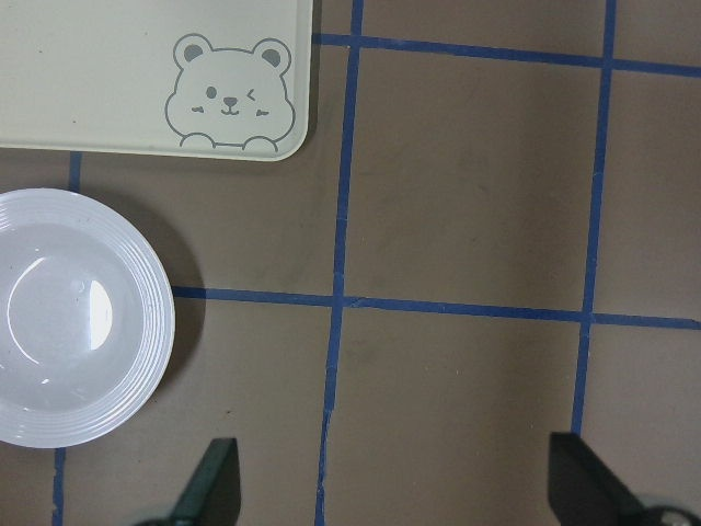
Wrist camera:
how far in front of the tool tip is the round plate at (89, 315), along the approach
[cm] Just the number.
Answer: 30.2
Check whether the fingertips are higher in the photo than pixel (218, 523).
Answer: yes
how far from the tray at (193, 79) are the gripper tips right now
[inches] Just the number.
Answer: 16.0
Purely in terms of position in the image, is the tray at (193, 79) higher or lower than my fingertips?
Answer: higher
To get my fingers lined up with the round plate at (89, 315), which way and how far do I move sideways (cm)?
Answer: left by 25.3
